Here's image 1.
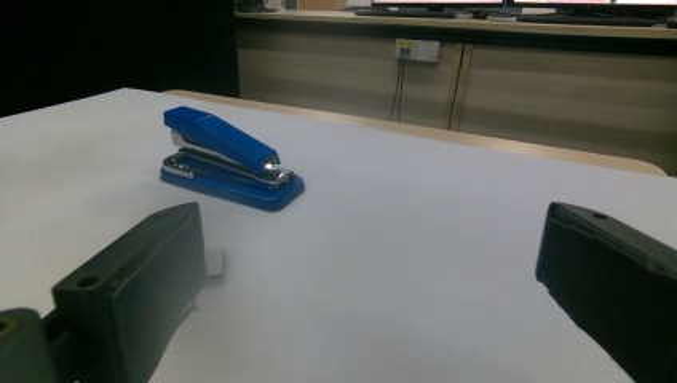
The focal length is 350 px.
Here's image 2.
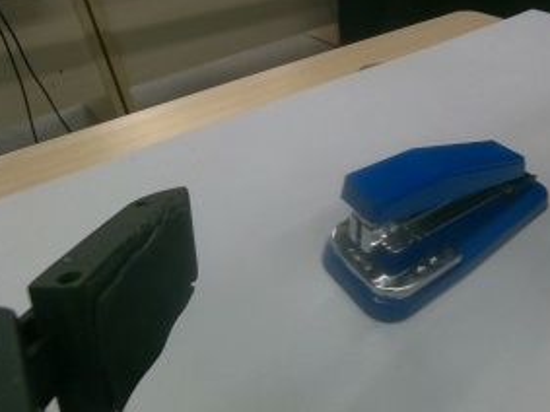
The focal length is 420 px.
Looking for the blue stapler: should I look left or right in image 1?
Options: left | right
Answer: left
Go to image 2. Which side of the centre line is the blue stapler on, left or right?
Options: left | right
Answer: right
